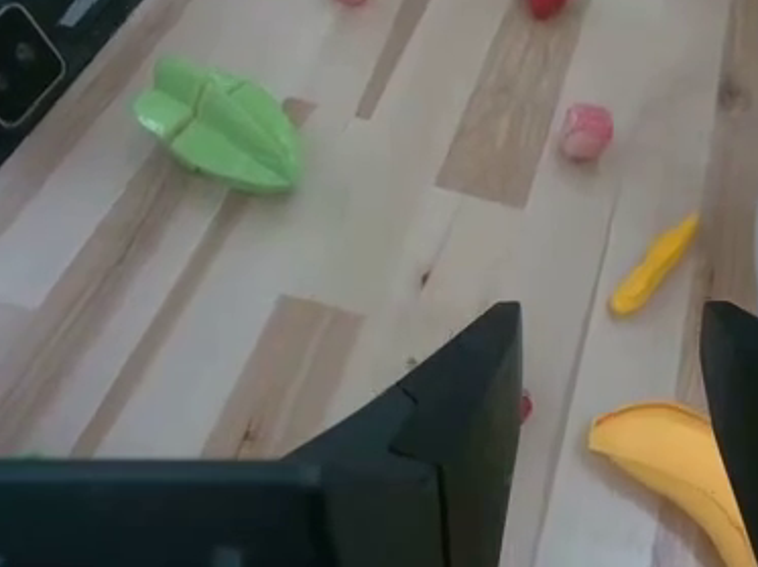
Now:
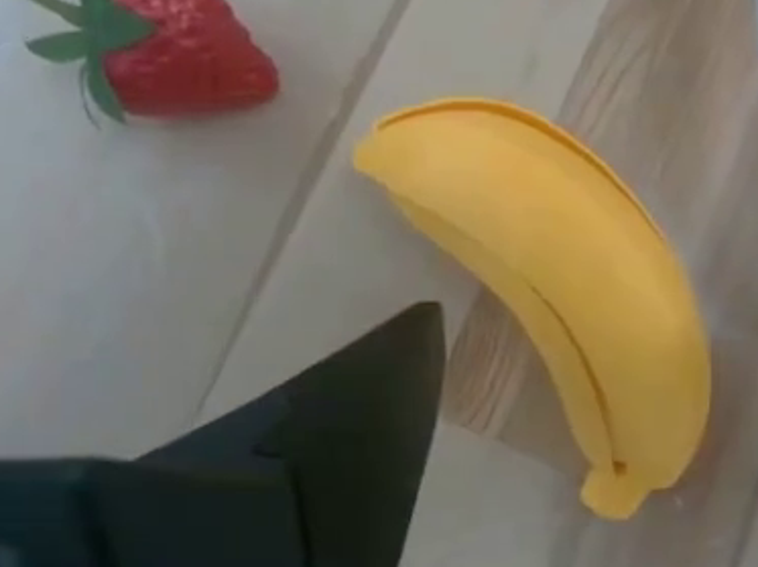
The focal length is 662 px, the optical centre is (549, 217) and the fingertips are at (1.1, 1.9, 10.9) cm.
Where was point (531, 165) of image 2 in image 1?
[686, 432]
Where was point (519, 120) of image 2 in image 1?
[673, 409]
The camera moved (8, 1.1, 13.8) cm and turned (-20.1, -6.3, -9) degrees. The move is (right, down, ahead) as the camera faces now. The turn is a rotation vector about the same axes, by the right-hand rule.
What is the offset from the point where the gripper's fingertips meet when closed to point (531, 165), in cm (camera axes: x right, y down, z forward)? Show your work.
In image 1: (686, 432)
Lens distortion: small
With the camera's turn undone = (686, 432) rotated by (20.1, 6.3, 9) degrees = (738, 219)
Shift in x = 738 − 531 = 207 px
Pixels from centre = 738 − 549 = 189 px
Depth = (focal length × move right − pixels from centre × move ahead) / shift = (662 × 8 − 189 × 13.8) / 207 = (5296 − 2608.2) / 207 = 2687.8 / 207 = 13.0 cm
Right of the camera = (x − centre x) × depth / focal length = (531 − 549) × 13.0 / 662 = -0.4 cm
Down from the camera = (y − centre y) × depth / focal length = (165 − 217) × 13.0 / 662 = -1.0 cm
Offset = (right, down, depth) − fingertips = (-0.4, -1.0, 13.0) − (1.1, 1.9, 10.9) = (-1.5, -2.9, 2.1) cm
Between the fingers? no
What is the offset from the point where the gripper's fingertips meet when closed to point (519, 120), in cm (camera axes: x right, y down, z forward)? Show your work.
In image 1: (673, 409)
Lens distortion: small
With the camera's turn undone = (673, 409) rotated by (20.1, 6.3, 9) degrees = (730, 196)
Shift in x = 730 − 519 = 211 px
Pixels from centre = 730 − 549 = 181 px
Depth = (focal length × move right − pixels from centre × move ahead) / shift = (662 × 8 − 181 × 13.8) / 211 = (5296 − 2497.8) / 211 = 2798.2 / 211 = 13.3 cm
Right of the camera = (x − centre x) × depth / focal length = (519 − 549) × 13.3 / 662 = -0.6 cm
Down from the camera = (y − centre y) × depth / focal length = (120 − 217) × 13.3 / 662 = -1.9 cm
Offset = (right, down, depth) − fingertips = (-0.6, -1.9, 13.3) − (1.1, 1.9, 10.9) = (-1.7, -3.8, 2.4) cm
Between the fingers? no
